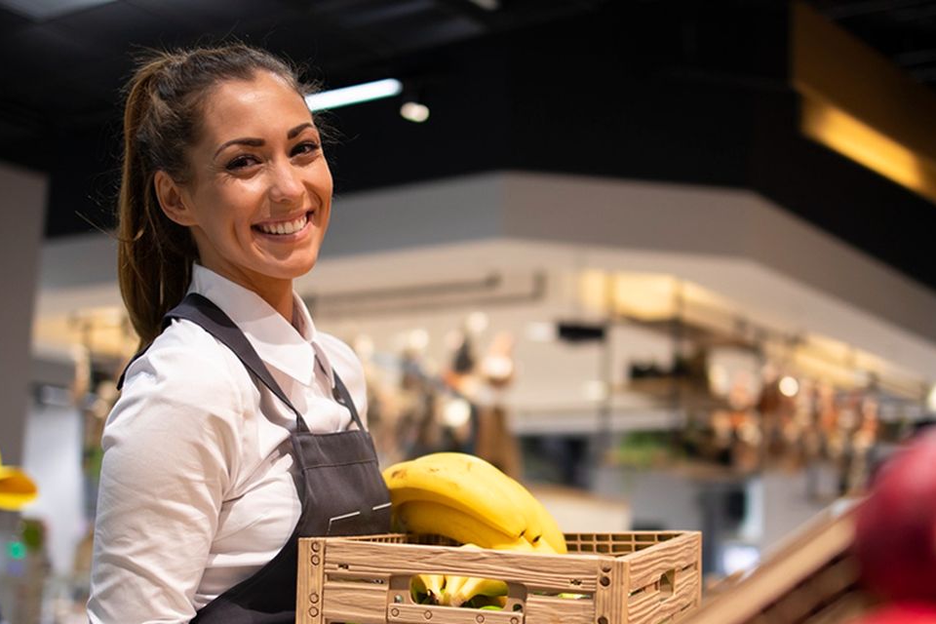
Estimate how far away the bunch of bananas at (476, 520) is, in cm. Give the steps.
Edges: (396, 526), (559, 526)
Physical size ~ 23.2 cm
Size in pixels = 559 - 396 = 163 px
Focal length ~ 1300 px
Distance from the camera = focal length * physical size / size in pixels = 1300 * 23.2 / 163 = 185.0 cm
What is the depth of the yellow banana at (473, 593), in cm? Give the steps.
Edges: (446, 591), (508, 591)
Physical size ~ 7.9 cm
Size in pixels = 508 - 446 = 62 px
Distance from the camera = focal length * physical size / size in pixels = 1300 * 7.9 / 62 = 165.6 cm
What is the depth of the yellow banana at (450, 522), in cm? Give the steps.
Edges: (394, 514), (519, 537)
Physical size ~ 18.5 cm
Size in pixels = sqrt((519 - 394)**2 + (537 - 514)**2) = 127 px
Distance from the camera = focal length * physical size / size in pixels = 1300 * 18.5 / 127 = 189.4 cm
